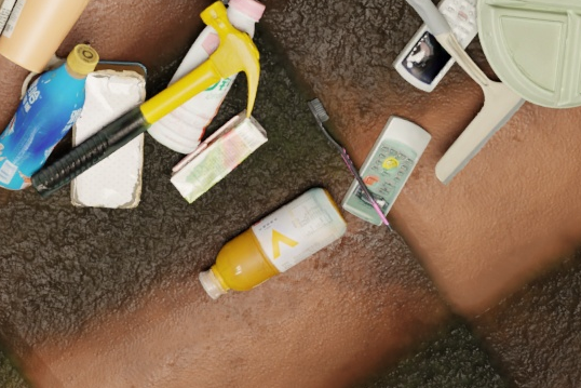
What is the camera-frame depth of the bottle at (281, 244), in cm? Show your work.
Edges: (202, 286), (337, 205)
Real size parallel to the image plane: about 19.1 cm
Size in pixels = sqrt((337 - 202)^2 + (286 - 205)^2) = 157 px
Focal length: about 990 px
Depth = focal length * real size / size in pixels = 990 * 19.1 / 157 = 120.4 cm
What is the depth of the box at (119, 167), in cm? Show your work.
Edges: (111, 62), (105, 208)
Real size parallel to the image plane: about 17.3 cm
Size in pixels = sqrt((111 - 105)^2 + (208 - 62)^2) = 146 px
Depth = focal length * real size / size in pixels = 990 * 17.3 / 146 = 117.3 cm
